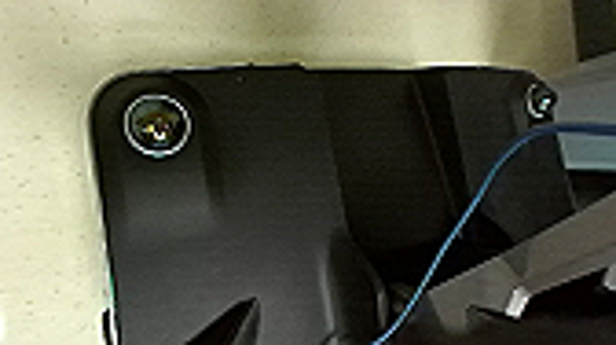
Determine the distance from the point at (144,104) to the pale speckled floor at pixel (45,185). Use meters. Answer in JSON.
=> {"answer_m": 0.332}
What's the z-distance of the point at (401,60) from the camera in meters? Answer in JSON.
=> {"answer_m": 0.778}
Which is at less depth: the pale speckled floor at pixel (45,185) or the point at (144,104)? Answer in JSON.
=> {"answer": "point at (144,104)"}
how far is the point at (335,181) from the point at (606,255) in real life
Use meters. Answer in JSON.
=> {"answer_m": 0.221}
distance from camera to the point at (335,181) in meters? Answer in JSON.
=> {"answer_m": 0.357}
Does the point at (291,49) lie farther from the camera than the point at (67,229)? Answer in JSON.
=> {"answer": true}
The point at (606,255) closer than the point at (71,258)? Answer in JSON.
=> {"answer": true}
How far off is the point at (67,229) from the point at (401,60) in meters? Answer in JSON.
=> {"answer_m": 0.733}
